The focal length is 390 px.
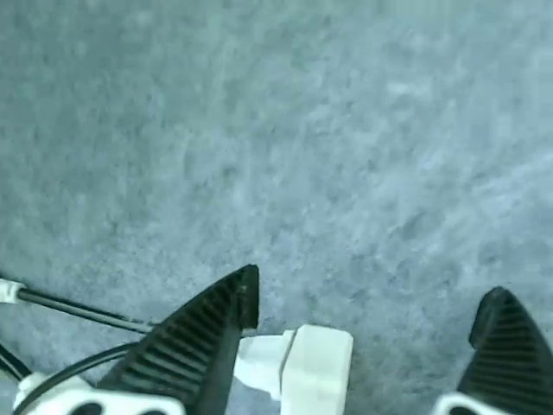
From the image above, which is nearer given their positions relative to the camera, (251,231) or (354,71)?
(354,71)

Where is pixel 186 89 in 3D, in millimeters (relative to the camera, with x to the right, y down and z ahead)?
(-34, -40, 132)

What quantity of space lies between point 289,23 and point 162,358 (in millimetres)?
98

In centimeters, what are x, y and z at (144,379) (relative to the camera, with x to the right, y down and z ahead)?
(-2.9, 3.5, 8.1)

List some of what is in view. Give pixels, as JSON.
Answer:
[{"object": "white outlet socket", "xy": [294, 364]}]

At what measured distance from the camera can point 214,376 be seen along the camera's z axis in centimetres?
8.7

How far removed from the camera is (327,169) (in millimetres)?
128

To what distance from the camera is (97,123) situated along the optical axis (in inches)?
5.71

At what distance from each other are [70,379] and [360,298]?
0.15 metres

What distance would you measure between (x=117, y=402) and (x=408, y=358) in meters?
0.10

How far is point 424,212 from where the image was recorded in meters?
0.12

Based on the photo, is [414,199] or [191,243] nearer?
[414,199]

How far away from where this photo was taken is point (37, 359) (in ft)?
0.65

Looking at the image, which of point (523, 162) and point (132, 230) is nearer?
point (523, 162)

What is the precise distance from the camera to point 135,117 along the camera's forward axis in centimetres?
14.0

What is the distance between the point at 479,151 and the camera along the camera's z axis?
11.4 centimetres

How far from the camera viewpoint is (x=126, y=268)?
6.42 inches

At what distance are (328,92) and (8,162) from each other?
0.448 feet
